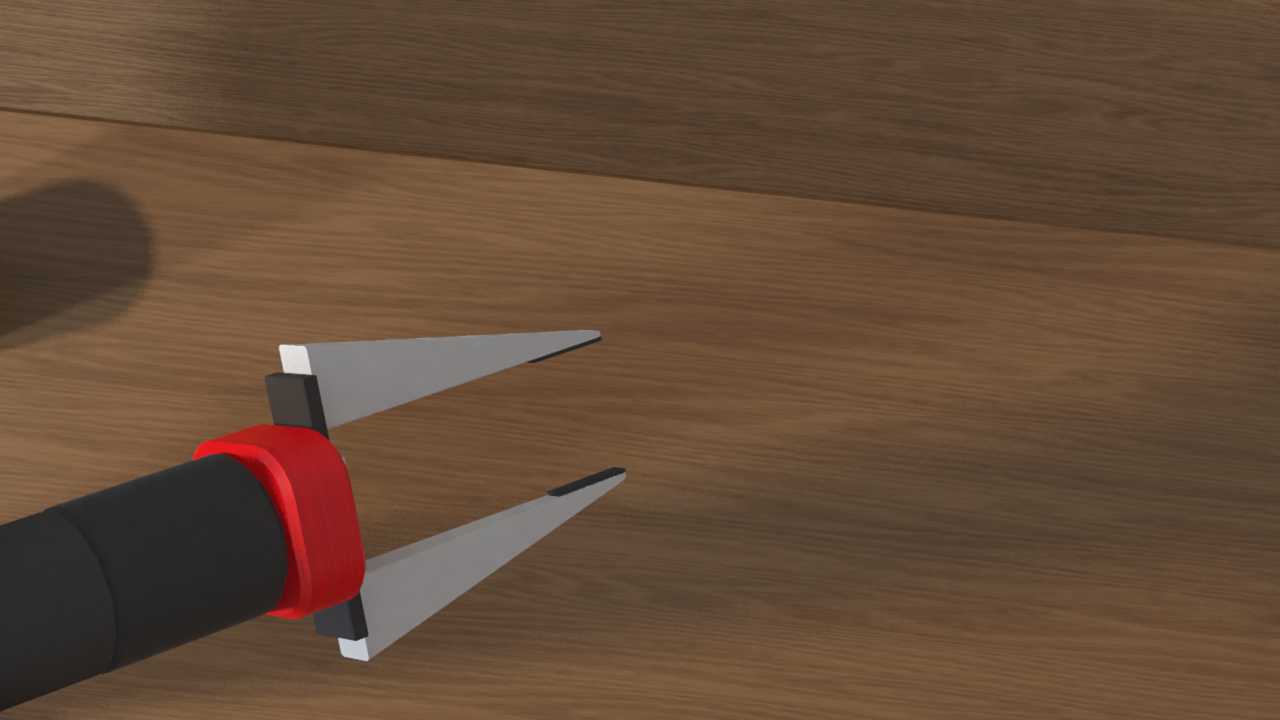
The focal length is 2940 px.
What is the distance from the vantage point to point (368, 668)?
4.514 feet

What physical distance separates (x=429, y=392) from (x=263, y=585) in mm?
96

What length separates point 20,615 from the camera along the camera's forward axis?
851 millimetres

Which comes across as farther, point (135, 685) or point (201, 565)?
point (135, 685)

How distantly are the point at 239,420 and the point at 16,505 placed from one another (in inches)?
4.40

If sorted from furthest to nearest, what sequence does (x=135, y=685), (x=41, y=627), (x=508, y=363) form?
1. (x=135, y=685)
2. (x=508, y=363)
3. (x=41, y=627)

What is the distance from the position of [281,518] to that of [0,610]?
0.099 m

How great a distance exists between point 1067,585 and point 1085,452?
0.206 ft

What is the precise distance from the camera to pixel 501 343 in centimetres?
98.5

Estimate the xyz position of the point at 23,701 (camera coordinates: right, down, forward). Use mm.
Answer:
(-183, 101, 870)

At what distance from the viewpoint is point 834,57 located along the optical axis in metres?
2.099

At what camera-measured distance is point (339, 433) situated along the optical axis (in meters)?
1.378

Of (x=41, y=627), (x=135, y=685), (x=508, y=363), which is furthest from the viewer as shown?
(x=135, y=685)

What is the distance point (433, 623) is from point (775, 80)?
2.673 feet

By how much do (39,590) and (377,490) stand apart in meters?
0.524

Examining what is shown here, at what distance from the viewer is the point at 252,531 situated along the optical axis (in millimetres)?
900

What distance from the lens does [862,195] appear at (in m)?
2.097

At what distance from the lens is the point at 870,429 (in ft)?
4.521

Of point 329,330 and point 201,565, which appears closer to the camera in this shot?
point 201,565

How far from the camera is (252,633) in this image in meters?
1.376

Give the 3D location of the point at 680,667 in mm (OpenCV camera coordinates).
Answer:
(19, 144, 1376)

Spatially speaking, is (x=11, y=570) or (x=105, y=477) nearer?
(x=11, y=570)

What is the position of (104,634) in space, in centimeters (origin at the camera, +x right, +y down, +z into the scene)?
(-15.9, 8.1, 86.9)
